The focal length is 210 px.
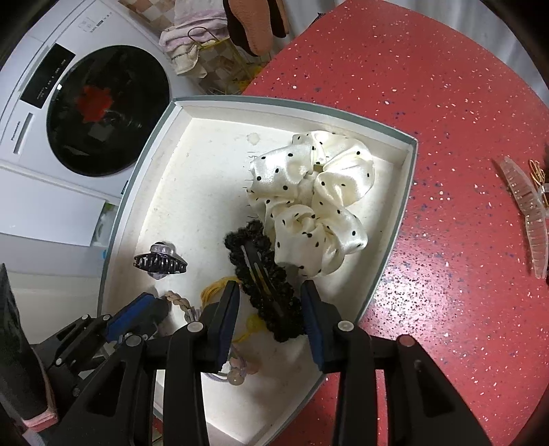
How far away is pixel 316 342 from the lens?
7.2cm

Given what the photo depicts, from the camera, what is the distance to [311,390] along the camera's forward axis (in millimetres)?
96

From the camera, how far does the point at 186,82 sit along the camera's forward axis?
63.9cm

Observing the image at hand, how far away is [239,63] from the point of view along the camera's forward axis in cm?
73.4

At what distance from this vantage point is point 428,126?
117mm

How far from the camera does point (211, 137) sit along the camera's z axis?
0.571 ft

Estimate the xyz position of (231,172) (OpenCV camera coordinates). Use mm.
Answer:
(-30, -49, 161)

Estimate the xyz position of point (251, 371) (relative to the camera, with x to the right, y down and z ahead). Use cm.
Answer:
(-1.2, 10.1, 13.3)

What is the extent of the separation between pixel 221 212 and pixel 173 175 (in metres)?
0.073

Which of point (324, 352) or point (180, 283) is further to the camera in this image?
point (180, 283)

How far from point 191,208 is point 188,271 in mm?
52

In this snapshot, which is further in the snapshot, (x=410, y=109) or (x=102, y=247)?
(x=102, y=247)

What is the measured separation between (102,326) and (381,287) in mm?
209

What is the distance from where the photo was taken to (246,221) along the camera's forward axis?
150 millimetres

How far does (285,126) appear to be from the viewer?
14.6 cm

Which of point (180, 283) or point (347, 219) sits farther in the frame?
point (180, 283)

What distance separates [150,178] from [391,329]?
24.0 cm

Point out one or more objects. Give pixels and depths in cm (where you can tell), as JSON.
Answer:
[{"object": "black fuzzy snap clip", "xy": [262, 278], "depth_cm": 12.1}, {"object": "cream satin scrunchie", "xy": [308, 199], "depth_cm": 11.1}, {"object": "red speckled table", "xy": [429, 102]}]
